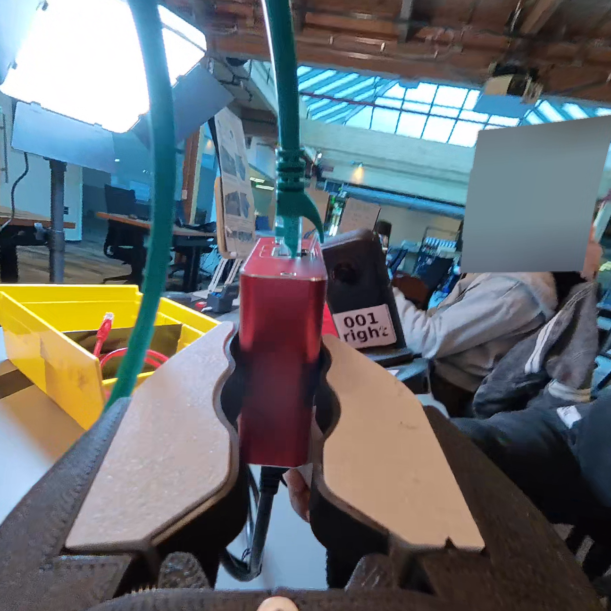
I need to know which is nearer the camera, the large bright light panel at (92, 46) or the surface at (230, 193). the large bright light panel at (92, 46)
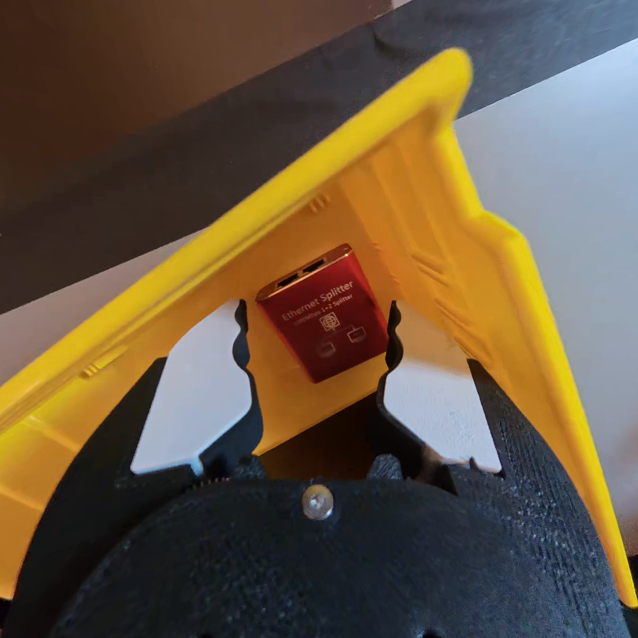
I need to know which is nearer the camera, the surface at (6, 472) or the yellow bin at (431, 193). the yellow bin at (431, 193)
